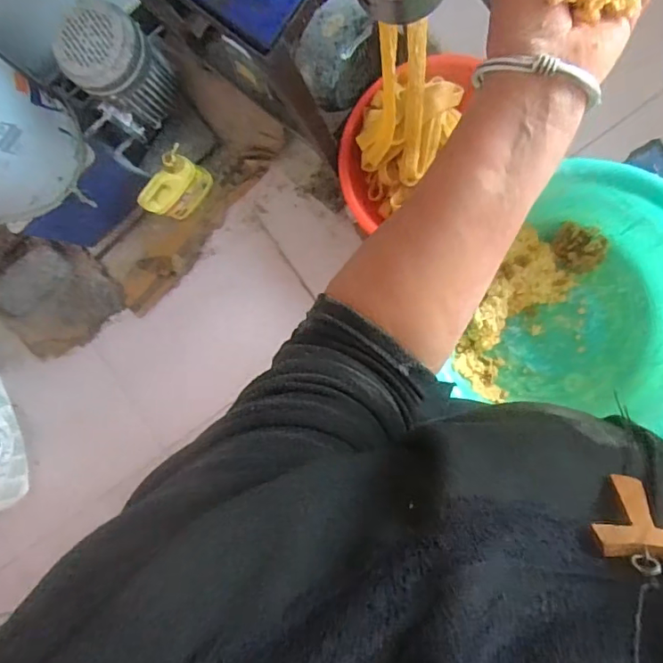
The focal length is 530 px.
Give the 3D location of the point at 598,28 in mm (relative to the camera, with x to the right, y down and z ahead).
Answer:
(147, -167, 287)

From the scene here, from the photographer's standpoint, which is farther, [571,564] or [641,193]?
[641,193]

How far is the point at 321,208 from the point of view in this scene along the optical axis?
134.1 cm

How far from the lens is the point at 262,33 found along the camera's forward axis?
698mm

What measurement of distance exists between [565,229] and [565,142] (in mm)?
563

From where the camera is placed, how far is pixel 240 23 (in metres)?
0.705

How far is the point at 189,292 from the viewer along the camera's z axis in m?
1.450

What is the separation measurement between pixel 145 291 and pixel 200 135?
1.449ft

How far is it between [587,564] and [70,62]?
1.183 metres

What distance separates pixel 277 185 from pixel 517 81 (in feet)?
3.712

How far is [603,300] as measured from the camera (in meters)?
0.857

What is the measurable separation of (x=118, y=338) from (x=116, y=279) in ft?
0.550

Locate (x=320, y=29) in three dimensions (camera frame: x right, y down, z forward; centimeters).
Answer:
(-2.2, -59.2, 103.6)

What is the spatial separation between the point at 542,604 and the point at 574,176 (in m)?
0.721

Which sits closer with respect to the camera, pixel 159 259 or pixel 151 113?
pixel 151 113

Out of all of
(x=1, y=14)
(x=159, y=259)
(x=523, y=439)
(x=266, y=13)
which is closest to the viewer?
(x=523, y=439)

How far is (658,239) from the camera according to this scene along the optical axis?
0.740 meters

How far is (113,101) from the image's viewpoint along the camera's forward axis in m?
1.104

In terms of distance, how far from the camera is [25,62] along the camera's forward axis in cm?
115.3

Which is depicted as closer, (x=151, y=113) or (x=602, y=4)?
(x=602, y=4)

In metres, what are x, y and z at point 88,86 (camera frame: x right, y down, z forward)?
(-0.484, -0.488, 1.060)

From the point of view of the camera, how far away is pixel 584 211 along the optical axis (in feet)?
2.577

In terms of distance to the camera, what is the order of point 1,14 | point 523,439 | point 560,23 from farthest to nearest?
1. point 1,14
2. point 560,23
3. point 523,439
